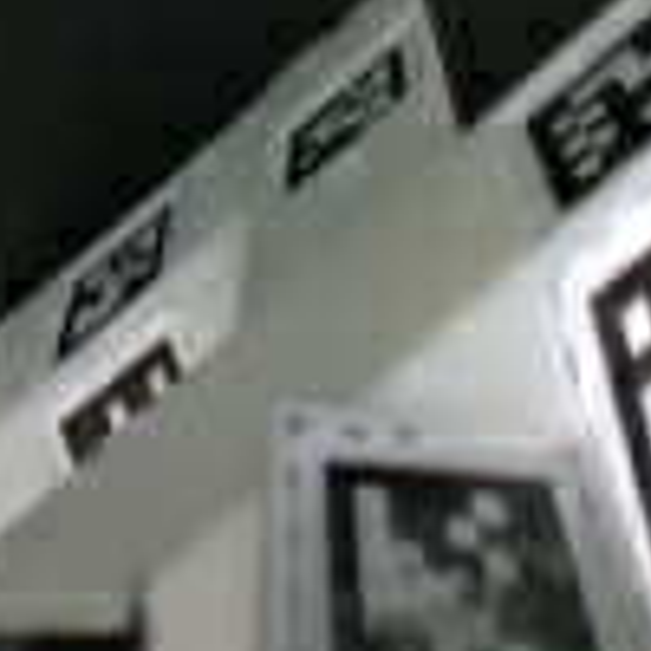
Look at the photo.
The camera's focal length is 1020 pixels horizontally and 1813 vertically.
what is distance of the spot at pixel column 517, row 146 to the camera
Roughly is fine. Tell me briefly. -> Depth: 4 in.
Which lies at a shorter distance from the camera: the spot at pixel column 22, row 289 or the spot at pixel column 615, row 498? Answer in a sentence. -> It's the spot at pixel column 615, row 498.
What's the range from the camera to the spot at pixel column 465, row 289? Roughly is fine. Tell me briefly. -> Depth: 4 in.
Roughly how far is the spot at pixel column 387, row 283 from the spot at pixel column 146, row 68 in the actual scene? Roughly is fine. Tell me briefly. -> ~4 in
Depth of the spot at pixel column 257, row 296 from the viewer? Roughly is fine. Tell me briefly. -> Depth: 5 in.
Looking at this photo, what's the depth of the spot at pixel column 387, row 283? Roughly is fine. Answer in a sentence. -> I'd estimate 4 in.
